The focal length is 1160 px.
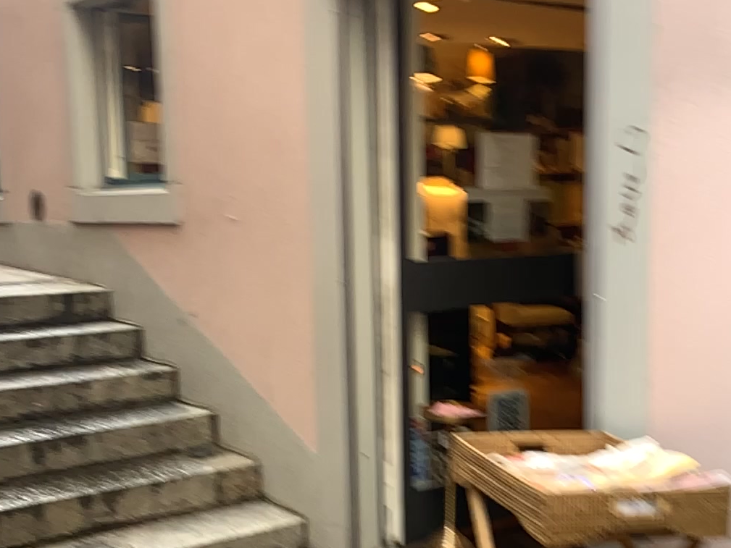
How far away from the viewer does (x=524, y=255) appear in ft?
16.0

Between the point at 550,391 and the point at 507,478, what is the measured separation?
2080 millimetres

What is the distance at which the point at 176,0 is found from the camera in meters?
4.95

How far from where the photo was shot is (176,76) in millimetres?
4998

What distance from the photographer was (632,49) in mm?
3151

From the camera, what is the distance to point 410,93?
4.19 meters

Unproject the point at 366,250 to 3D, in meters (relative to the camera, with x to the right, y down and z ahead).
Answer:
(0.00, -0.09, 4.21)

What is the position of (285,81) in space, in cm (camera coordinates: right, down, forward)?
(-31, -74, 451)

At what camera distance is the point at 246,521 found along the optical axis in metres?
4.31

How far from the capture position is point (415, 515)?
4268mm

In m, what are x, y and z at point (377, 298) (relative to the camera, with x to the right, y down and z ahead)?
(0.04, 0.09, 4.20)

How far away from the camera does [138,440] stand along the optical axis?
15.5 ft

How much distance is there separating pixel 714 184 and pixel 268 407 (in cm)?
226

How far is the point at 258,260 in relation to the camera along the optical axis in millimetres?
4677
